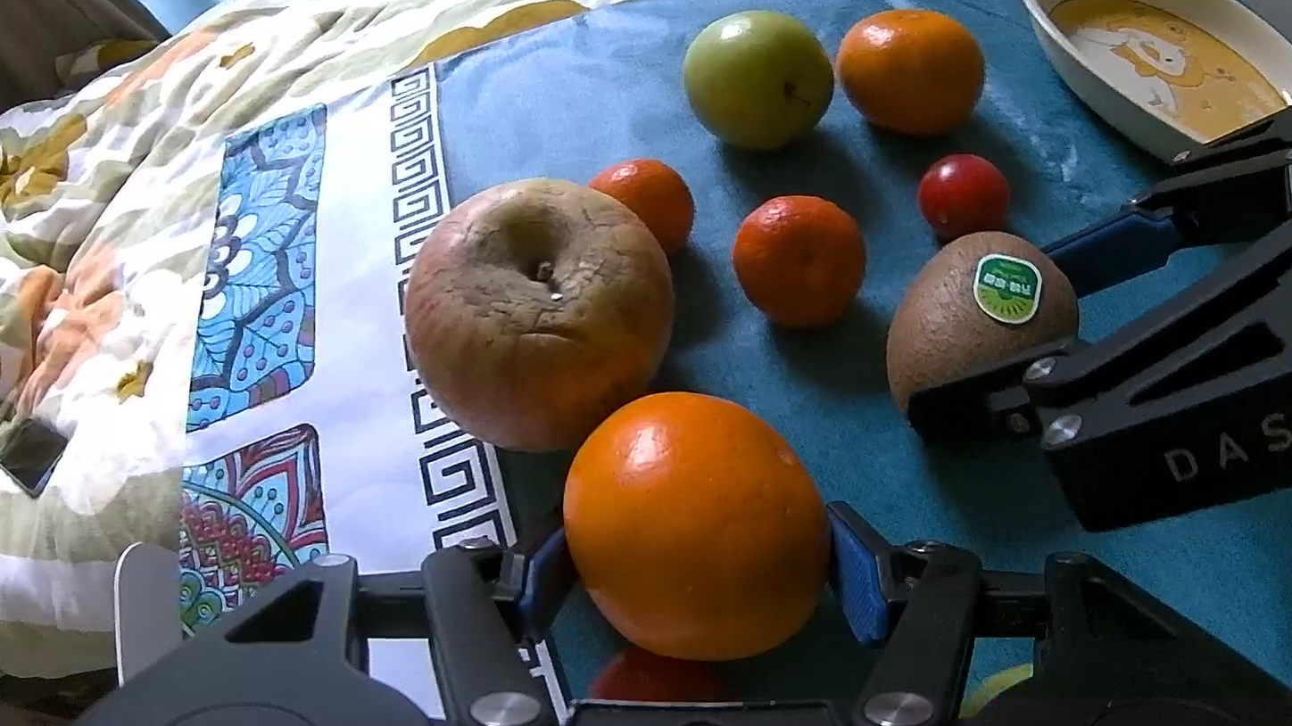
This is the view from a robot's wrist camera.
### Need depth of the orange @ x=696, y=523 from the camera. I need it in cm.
Approx. 11 cm.

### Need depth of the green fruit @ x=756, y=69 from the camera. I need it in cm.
Approx. 21 cm.

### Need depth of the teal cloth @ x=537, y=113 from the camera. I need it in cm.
Approx. 27 cm.

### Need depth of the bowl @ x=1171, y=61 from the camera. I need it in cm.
Approx. 26 cm.

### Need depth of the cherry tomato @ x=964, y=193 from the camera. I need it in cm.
Approx. 20 cm.

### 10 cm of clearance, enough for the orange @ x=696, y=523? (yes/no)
Yes.

